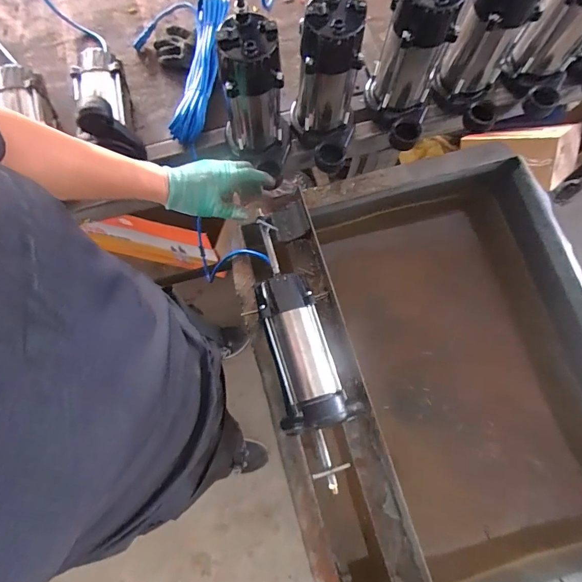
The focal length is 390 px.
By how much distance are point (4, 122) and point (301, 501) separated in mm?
635

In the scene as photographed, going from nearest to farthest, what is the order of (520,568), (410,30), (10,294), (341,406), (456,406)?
(10,294) < (341,406) < (410,30) < (520,568) < (456,406)

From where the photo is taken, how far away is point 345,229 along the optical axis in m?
0.854

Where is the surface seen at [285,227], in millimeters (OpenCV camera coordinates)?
(-11, -112, 700)

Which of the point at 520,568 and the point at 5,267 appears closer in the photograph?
the point at 5,267

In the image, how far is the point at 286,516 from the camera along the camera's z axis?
4.202 ft

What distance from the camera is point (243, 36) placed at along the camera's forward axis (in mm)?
540

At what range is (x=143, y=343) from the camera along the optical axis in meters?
0.355

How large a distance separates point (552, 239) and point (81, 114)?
33.06 inches

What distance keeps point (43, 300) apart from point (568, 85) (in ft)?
3.248

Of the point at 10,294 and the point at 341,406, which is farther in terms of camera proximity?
the point at 341,406

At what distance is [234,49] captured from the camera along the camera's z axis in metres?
0.535

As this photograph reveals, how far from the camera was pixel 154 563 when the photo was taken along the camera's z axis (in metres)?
1.194

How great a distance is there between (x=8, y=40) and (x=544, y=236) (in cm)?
115.5

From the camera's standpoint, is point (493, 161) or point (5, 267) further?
point (493, 161)

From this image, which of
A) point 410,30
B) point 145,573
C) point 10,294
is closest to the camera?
point 10,294

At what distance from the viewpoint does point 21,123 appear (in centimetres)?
43.4

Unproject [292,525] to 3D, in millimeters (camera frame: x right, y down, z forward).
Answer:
(3, 780, 1270)

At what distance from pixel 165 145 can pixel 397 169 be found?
0.438 metres

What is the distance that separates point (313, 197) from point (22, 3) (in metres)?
0.767

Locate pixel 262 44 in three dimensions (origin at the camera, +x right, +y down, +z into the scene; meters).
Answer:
(-0.040, -0.336, 0.540)

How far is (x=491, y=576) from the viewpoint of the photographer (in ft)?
2.149

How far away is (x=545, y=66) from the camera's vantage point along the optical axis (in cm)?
76.0
